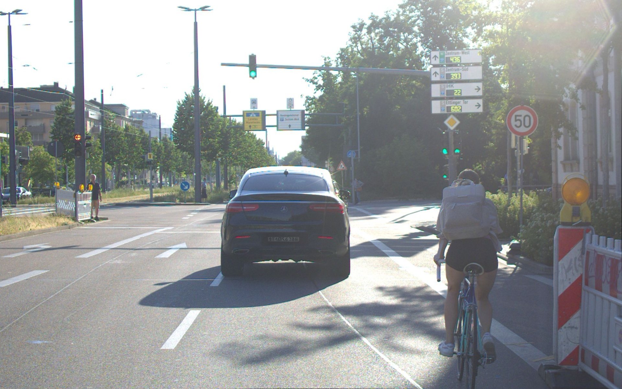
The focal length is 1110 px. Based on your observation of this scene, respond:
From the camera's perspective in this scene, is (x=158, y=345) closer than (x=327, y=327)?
Yes

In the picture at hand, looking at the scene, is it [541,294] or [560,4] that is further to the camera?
[560,4]

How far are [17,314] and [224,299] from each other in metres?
2.80

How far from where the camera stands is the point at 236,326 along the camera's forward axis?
1163 cm

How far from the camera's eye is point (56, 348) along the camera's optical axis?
32.9 ft

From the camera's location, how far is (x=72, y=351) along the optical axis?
9.82 metres

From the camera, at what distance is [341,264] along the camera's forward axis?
16964mm

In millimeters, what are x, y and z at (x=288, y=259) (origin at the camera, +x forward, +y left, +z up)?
(16698, 303, -1036)

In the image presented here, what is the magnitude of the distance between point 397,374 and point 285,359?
1119 mm

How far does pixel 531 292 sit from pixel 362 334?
4.80 meters

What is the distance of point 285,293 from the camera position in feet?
49.6

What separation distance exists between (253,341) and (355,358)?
1385mm

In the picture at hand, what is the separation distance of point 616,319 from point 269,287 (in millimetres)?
8861

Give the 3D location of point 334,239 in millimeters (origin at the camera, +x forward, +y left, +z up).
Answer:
(16298, -382, -715)

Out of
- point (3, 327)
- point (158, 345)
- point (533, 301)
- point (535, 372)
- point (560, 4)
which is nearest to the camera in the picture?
point (535, 372)

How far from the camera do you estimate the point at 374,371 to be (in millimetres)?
8883

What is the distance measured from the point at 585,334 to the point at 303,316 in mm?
4725

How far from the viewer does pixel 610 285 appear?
25.7 feet

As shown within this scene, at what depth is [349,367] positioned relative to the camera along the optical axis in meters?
9.15

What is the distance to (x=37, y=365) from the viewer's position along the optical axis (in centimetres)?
902

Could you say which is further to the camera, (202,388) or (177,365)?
(177,365)

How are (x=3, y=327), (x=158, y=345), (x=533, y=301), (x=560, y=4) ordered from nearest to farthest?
1. (x=158, y=345)
2. (x=3, y=327)
3. (x=533, y=301)
4. (x=560, y=4)

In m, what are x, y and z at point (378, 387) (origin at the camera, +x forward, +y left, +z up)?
(8.12, -0.51, -1.43)
